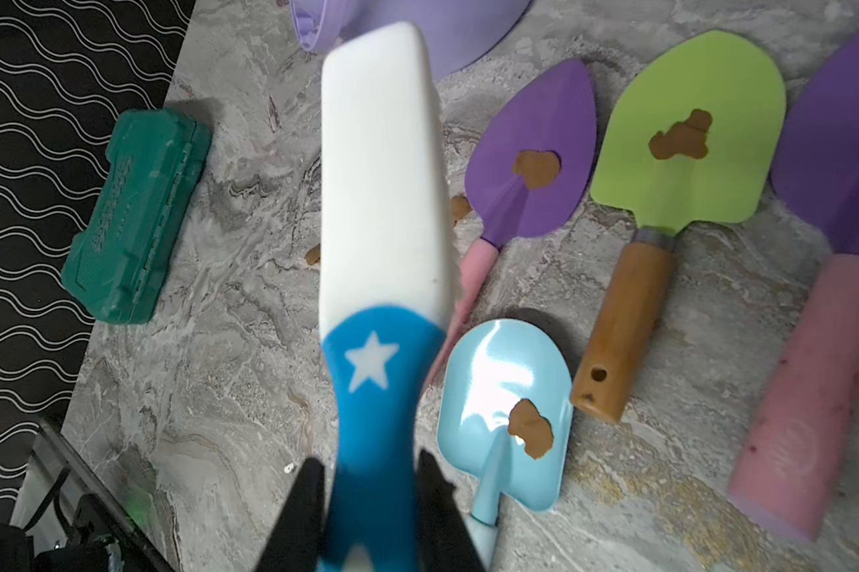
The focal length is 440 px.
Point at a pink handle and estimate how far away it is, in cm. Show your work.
Location: (781, 486)
Edges: (767, 529), (858, 256)
Size in pixels = √((858 - 767)² + (529 - 256)²) = 288 px
Real size ≈ 10.4 cm
Depth = focal length × real size / size in pixels = 440 × 10.4 / 288 = 15.9 cm
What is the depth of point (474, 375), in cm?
26.0
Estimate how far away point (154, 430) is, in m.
0.46
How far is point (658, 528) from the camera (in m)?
0.20
